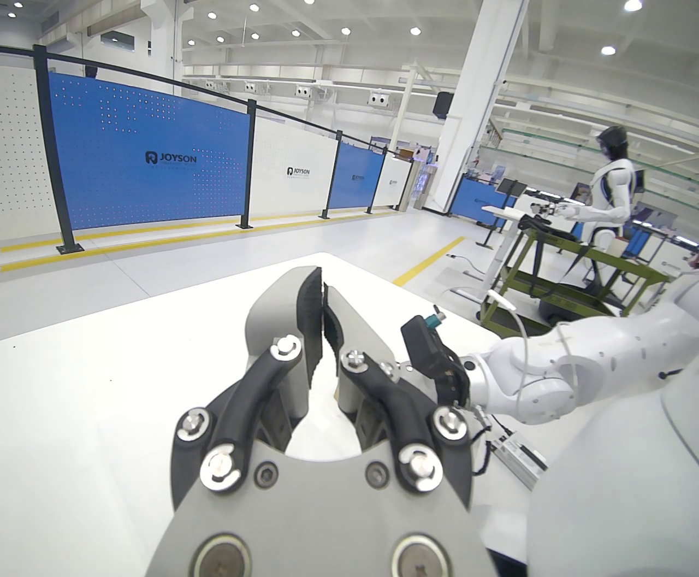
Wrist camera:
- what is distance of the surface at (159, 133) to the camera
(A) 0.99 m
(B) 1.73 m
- B
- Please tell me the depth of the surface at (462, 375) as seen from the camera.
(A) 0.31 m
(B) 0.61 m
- A
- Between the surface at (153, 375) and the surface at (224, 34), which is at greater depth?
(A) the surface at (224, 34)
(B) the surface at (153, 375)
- A
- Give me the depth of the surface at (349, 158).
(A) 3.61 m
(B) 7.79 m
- A
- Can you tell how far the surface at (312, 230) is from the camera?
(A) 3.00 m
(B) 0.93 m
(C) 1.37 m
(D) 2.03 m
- A
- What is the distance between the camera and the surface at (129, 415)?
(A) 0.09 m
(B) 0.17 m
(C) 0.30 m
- C
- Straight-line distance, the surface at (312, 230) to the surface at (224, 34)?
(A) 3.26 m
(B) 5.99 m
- B
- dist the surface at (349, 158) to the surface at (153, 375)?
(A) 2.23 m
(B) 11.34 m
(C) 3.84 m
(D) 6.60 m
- C
